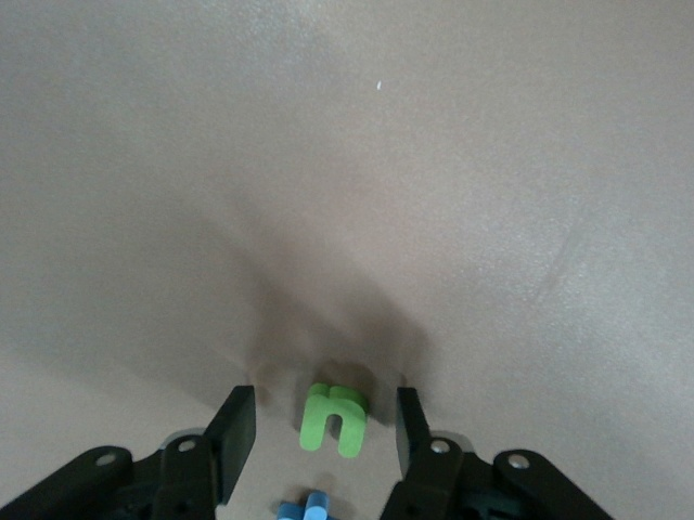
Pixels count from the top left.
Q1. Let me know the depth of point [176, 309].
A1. Its depth is about 0.152 m.

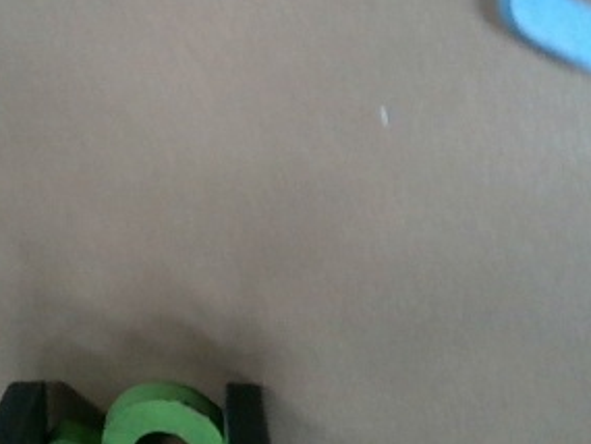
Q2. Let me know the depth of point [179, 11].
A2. Its depth is about 0.142 m.

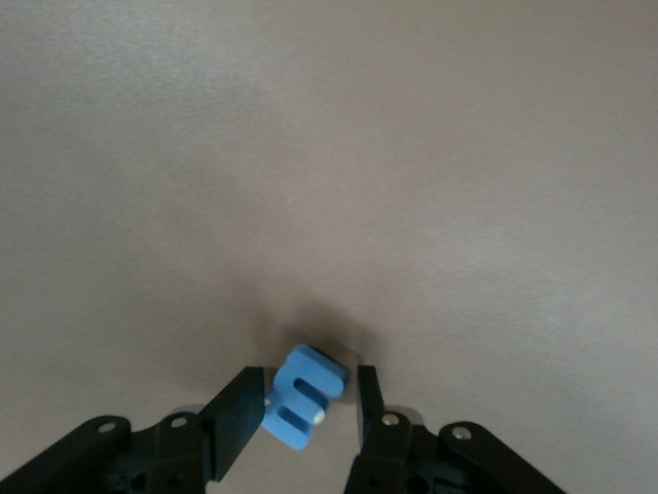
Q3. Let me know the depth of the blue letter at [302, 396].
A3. Its depth is about 0.147 m.

